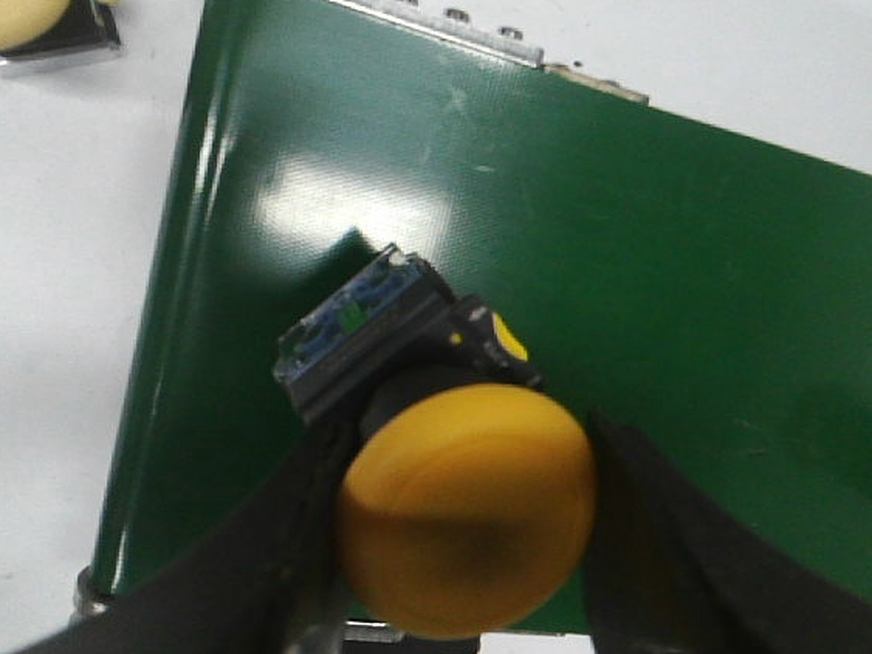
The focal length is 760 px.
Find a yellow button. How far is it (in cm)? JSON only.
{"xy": [466, 502], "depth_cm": 10.3}
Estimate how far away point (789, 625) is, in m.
0.063
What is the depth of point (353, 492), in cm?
9.9
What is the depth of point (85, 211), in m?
0.231
